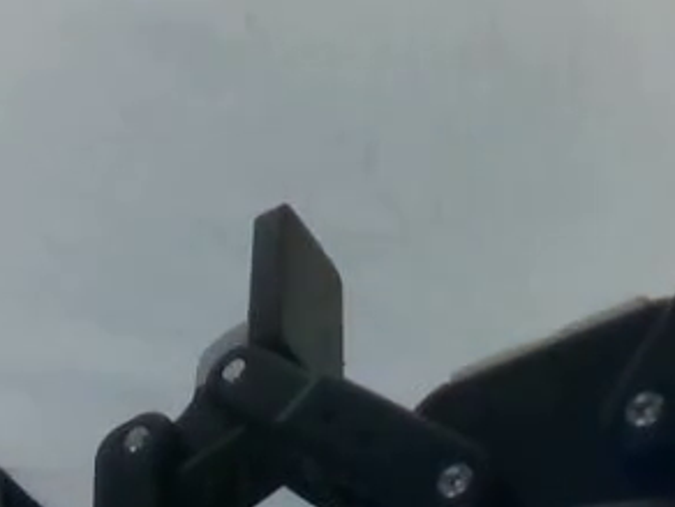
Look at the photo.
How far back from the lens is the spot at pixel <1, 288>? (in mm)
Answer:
707
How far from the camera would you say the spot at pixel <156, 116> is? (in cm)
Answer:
62.2
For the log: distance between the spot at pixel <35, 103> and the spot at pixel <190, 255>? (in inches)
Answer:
4.2
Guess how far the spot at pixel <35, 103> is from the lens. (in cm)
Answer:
62.1
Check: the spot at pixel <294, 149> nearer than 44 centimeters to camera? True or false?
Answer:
False
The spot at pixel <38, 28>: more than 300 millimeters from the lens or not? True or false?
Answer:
True
